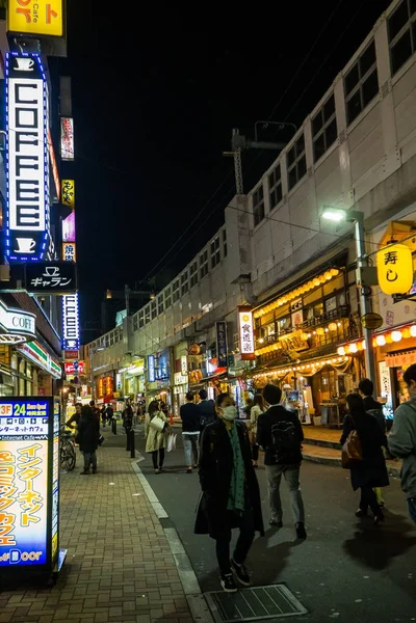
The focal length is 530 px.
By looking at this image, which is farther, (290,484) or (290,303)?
(290,303)

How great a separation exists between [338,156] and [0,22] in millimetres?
13096

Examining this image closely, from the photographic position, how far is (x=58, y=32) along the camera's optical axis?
14258mm

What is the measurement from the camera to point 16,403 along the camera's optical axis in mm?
5344

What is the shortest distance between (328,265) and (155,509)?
597 inches

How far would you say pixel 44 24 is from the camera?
46.3 ft

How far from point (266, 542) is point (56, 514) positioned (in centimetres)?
272

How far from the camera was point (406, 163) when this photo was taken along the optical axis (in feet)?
53.6

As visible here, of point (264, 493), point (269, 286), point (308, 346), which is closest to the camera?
point (264, 493)

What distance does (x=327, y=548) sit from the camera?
634 cm

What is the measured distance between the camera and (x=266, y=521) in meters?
7.87

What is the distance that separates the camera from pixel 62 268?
11758mm

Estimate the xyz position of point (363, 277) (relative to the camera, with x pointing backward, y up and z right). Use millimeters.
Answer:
(-15359, 972, 4471)

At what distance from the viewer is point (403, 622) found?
165 inches

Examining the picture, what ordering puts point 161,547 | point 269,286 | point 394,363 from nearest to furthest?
point 161,547, point 394,363, point 269,286

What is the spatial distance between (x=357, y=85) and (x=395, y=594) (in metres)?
19.3

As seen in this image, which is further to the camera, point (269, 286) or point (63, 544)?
point (269, 286)

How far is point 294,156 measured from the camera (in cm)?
2661

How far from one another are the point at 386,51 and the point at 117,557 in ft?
58.8

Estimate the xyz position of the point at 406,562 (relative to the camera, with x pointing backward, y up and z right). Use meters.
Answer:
(-5.64, -2.65, 2.09)

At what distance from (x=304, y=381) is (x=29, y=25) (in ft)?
62.3

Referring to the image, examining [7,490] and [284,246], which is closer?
[7,490]

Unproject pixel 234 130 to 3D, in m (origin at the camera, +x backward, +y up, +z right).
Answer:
(-33.50, 11.38, 1.66)
